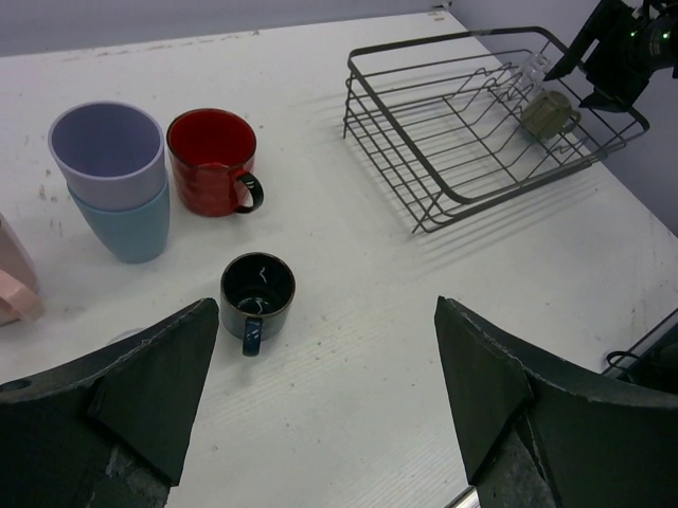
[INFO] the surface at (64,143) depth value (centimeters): 31.1
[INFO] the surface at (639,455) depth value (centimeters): 5.3
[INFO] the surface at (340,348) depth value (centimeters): 42.6
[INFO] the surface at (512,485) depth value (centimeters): 8.8
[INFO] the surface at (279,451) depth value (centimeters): 36.3
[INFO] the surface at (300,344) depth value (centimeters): 41.8
